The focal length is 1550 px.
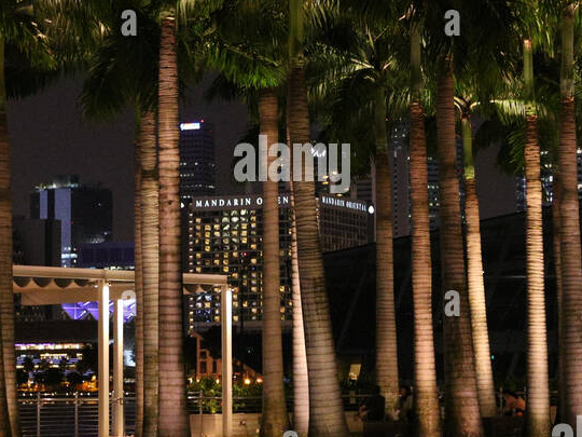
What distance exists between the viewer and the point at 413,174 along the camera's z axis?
3465cm

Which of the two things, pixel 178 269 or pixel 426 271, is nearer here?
pixel 178 269

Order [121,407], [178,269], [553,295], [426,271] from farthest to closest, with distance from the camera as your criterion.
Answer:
1. [553,295]
2. [121,407]
3. [426,271]
4. [178,269]

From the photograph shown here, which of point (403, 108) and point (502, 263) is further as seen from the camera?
point (502, 263)

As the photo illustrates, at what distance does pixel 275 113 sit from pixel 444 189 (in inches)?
191

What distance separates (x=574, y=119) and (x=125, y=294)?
11.6 metres

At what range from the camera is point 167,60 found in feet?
87.1

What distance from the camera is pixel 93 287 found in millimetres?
37132

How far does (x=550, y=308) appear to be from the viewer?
69.0 meters

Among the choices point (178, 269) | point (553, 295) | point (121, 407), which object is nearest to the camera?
point (178, 269)

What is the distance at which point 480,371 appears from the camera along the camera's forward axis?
120ft

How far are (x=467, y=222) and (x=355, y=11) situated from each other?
1184cm

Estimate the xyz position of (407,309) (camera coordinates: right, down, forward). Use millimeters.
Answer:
(5887, 4557, 78257)

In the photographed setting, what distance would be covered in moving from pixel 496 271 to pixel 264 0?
149ft

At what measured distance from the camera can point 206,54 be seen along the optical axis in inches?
1250

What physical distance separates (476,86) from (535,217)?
4446 millimetres

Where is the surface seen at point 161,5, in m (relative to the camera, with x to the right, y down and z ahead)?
(-2.23, -3.65, 26.68)

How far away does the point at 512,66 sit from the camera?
32.2 m

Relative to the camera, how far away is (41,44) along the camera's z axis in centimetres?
3167

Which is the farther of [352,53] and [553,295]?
[553,295]

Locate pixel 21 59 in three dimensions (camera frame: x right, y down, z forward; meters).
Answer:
(-6.04, -3.54, 34.75)

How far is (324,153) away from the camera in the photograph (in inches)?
1511

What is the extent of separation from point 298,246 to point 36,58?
7.17 m
